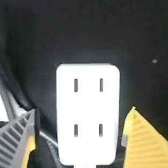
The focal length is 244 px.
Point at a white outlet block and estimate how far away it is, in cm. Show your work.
Position in the image: (87, 131)
Opposite edges: (56, 119), (118, 119)
Size in the image = 118 − 56 = 62 px
Physical size ≈ 2.8 cm
Distance from the camera = focal length × physical size / size in the image = 244 × 2.8 / 62 = 11.0 cm
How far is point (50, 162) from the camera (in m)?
0.146
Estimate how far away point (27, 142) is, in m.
0.107
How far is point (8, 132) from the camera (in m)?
0.107
